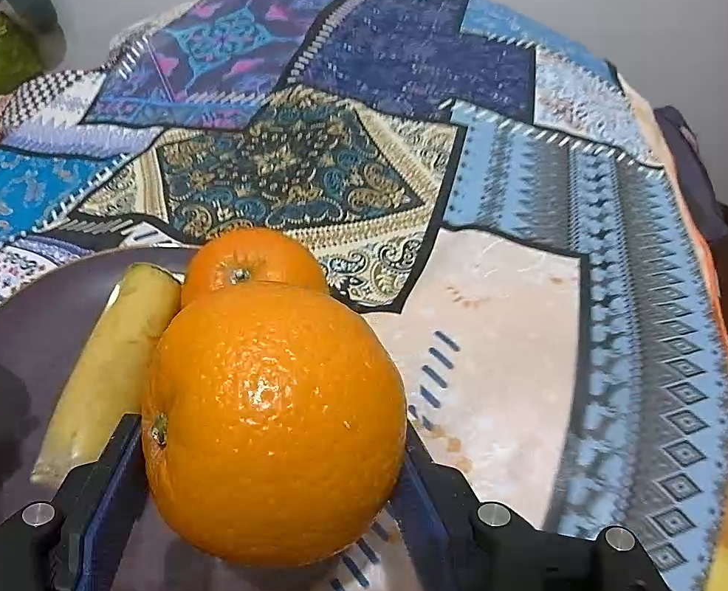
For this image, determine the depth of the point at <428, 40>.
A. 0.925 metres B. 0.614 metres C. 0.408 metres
C
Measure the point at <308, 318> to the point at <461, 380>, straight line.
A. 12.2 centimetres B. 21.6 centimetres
A
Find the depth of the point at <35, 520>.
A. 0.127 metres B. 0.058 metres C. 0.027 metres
B
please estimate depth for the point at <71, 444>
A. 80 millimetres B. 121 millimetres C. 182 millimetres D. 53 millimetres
B
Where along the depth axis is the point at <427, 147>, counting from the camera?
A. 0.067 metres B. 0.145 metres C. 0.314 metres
C
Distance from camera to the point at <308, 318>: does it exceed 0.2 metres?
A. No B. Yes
A
